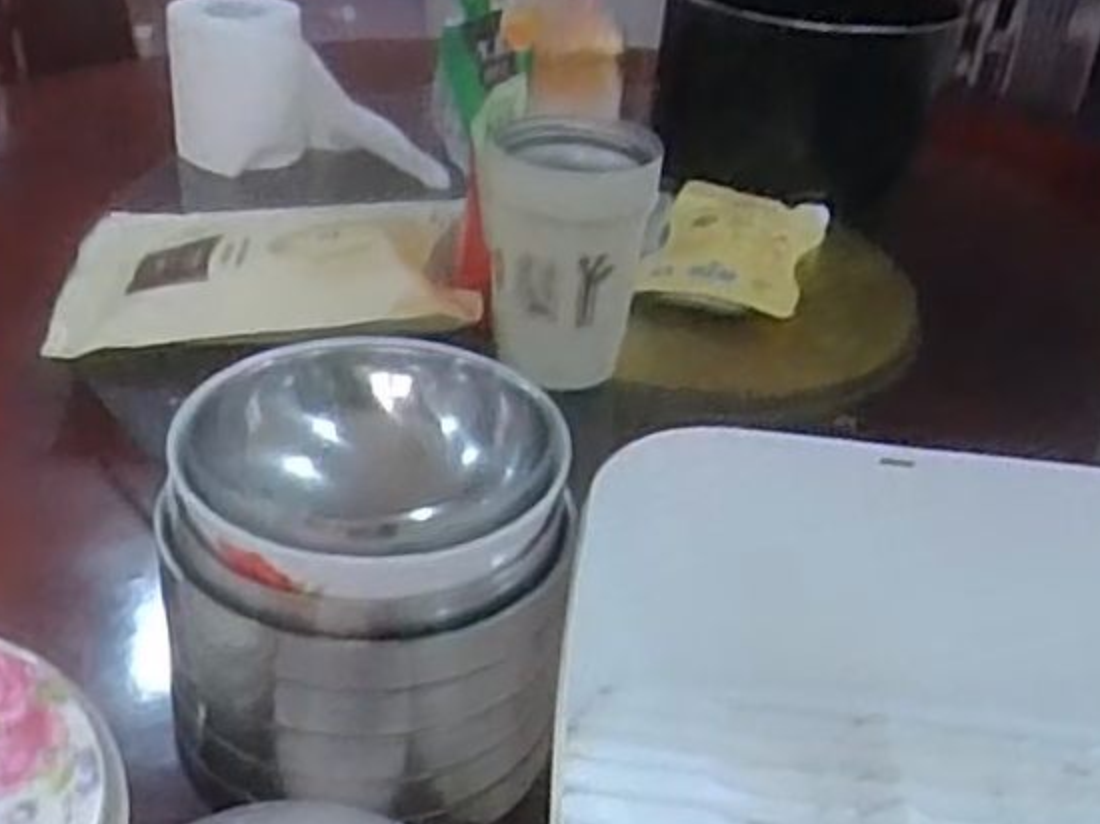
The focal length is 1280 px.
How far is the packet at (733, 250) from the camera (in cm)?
89.7
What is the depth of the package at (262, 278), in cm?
78.5
